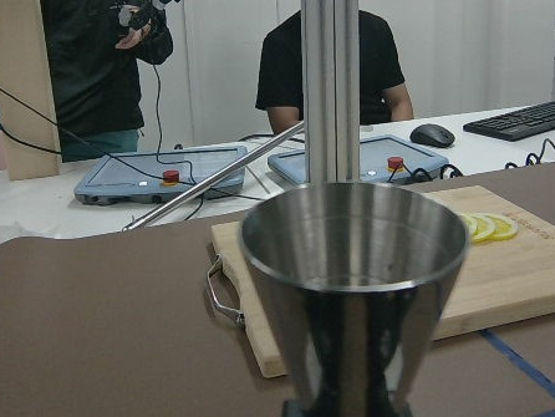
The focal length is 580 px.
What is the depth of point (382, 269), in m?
0.151
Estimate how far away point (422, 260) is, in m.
0.141
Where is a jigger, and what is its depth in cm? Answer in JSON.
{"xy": [355, 263], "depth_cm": 15.3}
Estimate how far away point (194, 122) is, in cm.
260.9
